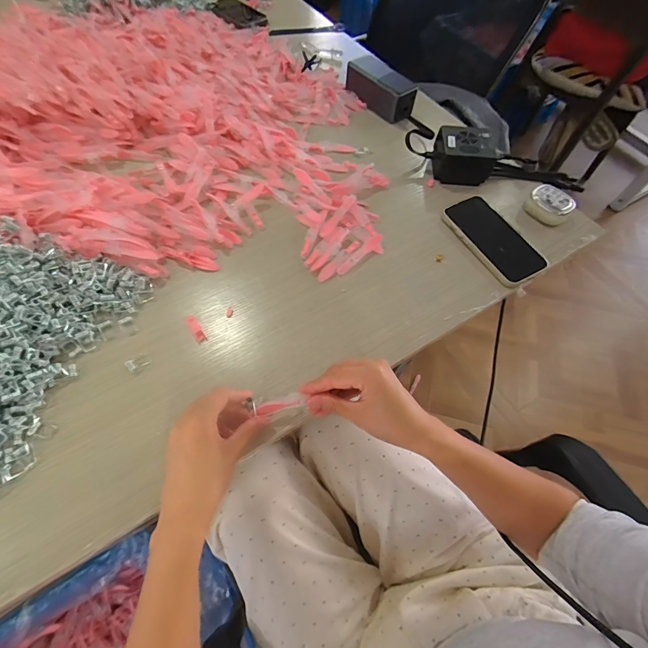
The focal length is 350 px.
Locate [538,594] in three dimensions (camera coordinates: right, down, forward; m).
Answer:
(0.252, 0.318, 0.409)

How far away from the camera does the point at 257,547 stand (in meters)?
0.358

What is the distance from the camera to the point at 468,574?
0.407 meters

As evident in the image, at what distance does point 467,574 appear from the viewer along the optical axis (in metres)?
0.407

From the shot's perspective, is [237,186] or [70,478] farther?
[237,186]

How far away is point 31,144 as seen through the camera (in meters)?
0.493

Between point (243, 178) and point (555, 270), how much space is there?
4.544 ft

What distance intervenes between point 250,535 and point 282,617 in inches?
3.66

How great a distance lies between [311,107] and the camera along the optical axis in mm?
594

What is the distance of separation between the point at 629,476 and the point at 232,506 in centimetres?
142.0

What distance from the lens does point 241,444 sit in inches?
12.44

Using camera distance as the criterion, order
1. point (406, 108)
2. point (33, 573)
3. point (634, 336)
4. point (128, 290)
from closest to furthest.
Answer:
point (33, 573)
point (128, 290)
point (406, 108)
point (634, 336)

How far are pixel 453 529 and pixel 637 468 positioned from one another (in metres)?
1.200

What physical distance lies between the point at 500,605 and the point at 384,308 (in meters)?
0.345

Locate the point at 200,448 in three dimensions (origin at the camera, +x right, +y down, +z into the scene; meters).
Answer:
(-0.101, 0.101, 0.284)

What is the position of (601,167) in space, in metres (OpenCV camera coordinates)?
(1.349, -0.763, 1.695)

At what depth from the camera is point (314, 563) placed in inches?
14.88

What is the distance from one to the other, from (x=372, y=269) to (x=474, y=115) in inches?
22.55

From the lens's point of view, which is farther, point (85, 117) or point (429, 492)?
point (85, 117)

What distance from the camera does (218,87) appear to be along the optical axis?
0.573m

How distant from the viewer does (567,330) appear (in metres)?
1.298

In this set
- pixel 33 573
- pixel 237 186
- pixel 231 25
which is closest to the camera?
pixel 33 573
